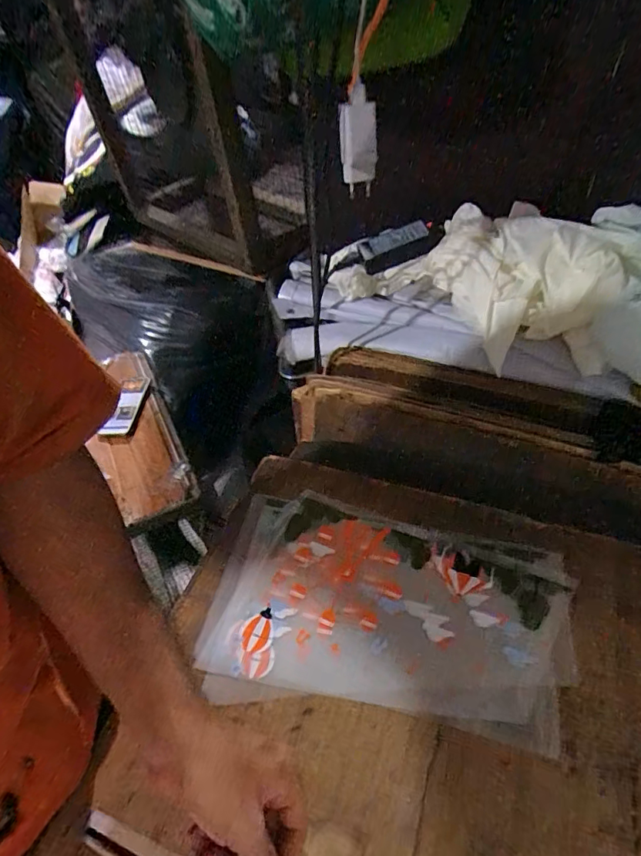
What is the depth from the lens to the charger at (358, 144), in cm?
48.6
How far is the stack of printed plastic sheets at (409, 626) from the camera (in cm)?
50.5
